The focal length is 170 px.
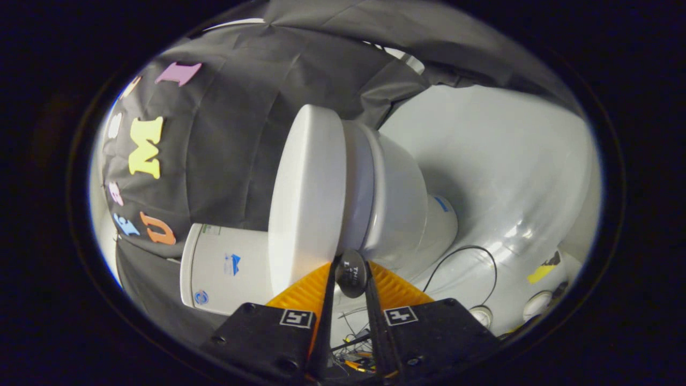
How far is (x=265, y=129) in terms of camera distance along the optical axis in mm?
788

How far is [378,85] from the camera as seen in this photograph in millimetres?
714

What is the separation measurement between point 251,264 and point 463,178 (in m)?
0.663

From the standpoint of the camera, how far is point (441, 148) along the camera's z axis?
46.8 cm

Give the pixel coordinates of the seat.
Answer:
(358, 187)

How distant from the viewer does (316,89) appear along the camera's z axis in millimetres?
712

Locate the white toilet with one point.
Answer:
[394,207]

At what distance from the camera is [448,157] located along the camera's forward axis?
17.19 inches

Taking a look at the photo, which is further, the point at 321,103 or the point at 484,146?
the point at 321,103

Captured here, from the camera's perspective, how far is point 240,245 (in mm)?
462

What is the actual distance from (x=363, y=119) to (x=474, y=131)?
2.128 ft

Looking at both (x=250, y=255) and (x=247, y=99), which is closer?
(x=250, y=255)

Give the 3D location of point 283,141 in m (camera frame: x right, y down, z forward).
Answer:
(-0.359, -0.347, 0.877)

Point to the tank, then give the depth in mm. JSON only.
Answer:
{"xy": [225, 268], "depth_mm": 363}

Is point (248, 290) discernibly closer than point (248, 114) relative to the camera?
Yes

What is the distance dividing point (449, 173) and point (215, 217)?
1327mm

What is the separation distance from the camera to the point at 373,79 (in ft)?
2.253

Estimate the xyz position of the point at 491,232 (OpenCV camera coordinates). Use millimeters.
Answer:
(314, 94, 269)

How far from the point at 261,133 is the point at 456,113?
91.4cm

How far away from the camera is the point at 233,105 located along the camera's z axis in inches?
24.08
